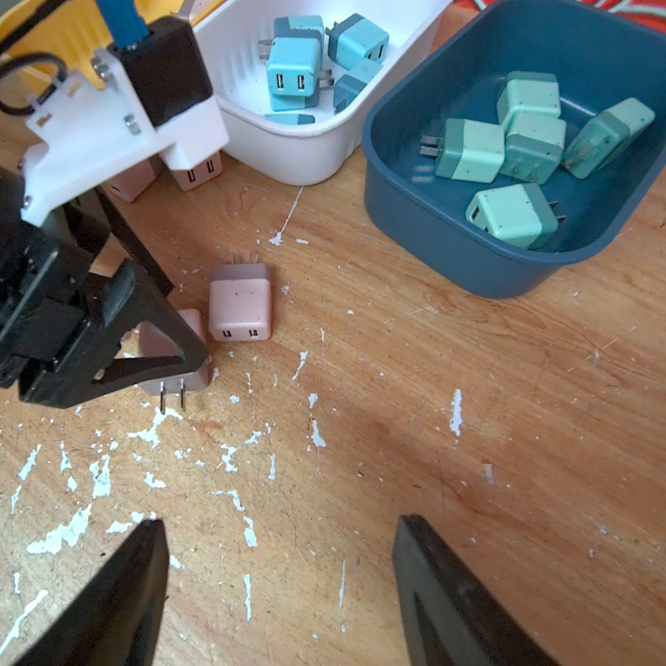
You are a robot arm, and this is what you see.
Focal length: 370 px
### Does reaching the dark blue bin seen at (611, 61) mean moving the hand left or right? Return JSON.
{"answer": "right"}

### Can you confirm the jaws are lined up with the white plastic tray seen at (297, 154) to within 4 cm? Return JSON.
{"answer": false}

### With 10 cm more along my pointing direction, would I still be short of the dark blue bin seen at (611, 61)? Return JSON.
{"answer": true}

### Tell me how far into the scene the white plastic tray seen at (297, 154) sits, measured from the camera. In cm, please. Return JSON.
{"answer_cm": 27.9}

